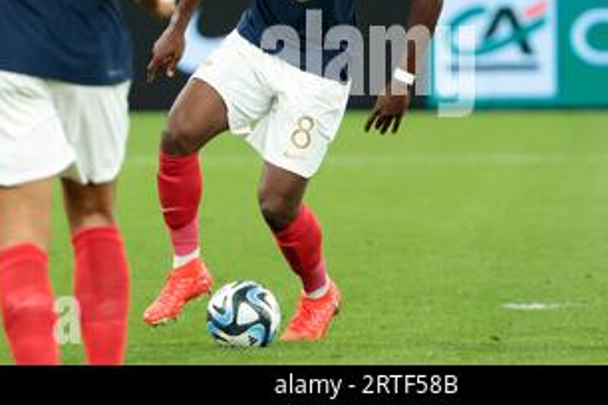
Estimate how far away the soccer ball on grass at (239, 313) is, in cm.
907.8
